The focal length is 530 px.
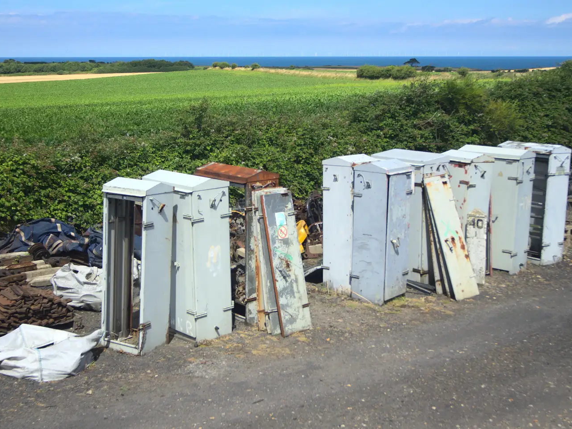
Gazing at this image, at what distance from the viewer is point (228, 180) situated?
625 cm

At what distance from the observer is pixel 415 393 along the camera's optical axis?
4914mm

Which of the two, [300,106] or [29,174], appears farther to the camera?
[300,106]

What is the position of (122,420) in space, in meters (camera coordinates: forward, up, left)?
(4.30, -1.67, 1.33)

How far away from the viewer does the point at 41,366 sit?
491cm

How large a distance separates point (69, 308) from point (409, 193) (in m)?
4.62

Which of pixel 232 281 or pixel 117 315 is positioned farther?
pixel 232 281

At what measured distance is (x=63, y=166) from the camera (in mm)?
9958

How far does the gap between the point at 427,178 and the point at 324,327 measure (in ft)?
8.67

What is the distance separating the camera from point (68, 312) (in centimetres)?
636

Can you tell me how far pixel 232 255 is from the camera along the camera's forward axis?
8.49m

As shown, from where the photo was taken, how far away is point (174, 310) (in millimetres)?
5894

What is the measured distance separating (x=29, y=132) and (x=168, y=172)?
1255 cm

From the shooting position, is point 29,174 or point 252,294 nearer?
point 252,294

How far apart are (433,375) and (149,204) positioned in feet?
10.8

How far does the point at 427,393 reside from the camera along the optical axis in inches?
193

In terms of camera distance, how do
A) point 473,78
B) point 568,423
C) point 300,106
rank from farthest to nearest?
point 300,106 → point 473,78 → point 568,423

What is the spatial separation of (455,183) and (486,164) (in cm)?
55

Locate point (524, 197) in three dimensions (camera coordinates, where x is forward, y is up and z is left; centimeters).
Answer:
(868, 27, -382)

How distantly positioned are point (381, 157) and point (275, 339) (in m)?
3.52

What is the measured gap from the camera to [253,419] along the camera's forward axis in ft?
14.5

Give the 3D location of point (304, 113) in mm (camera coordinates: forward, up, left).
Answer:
(18932, 3595, -665)

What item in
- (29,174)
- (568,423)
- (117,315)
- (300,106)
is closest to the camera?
(568,423)
